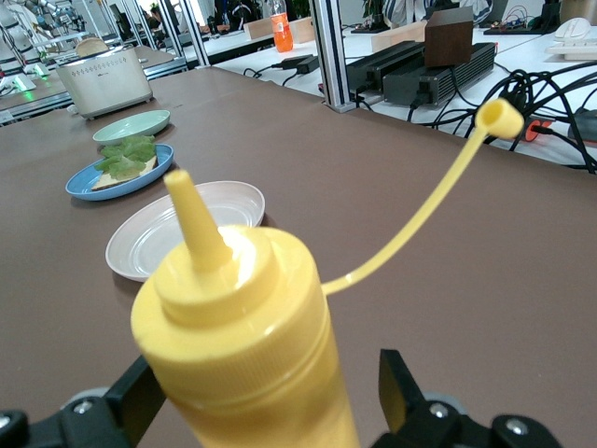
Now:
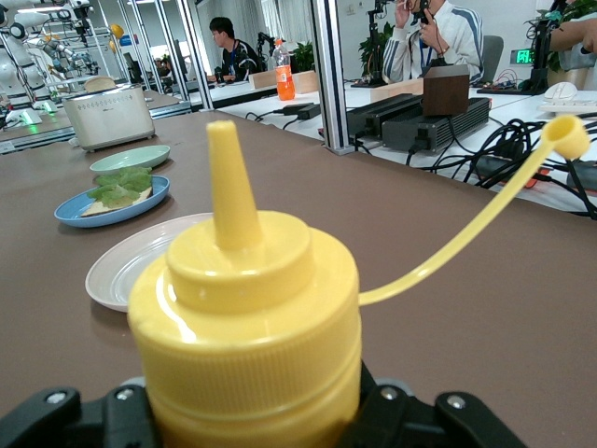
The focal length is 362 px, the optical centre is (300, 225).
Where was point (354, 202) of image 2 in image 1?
[355, 163]
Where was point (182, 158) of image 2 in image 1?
[183, 122]
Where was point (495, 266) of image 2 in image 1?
[491, 224]
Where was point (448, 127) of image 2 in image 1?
[450, 78]
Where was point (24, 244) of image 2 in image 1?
[41, 219]
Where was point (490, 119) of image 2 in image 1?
[495, 65]
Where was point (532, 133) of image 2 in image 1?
[534, 85]
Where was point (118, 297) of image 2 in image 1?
[138, 268]
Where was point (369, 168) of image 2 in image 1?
[371, 126]
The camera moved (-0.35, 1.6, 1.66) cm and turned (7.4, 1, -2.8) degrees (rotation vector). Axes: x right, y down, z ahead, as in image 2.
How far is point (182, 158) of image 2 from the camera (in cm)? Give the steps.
In image 1: (183, 122)
Lens distortion: small
Without the rotation = (183, 122) rotated by (-7.4, -1, 2.8) degrees = (183, 165)
Disparity in y = 165 - 158 = 7 px, too small to triangulate
Estimated depth ≈ 93.4 cm
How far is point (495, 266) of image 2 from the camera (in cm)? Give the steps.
In image 1: (491, 224)
Lens distortion: small
Without the rotation = (491, 224) rotated by (-7.4, -1, 2.8) degrees = (483, 280)
Disparity in y = 280 - 266 = 14 px
Pixels from centre = 280 - 225 = 55 px
Depth = (focal length * move down - pixels from centre * move ahead) / disparity = (362 * 1.6 - 55 * 1.66) / 14 = (579.2 - 91.3) / 14 = 487.9 / 14 = 34.9 cm
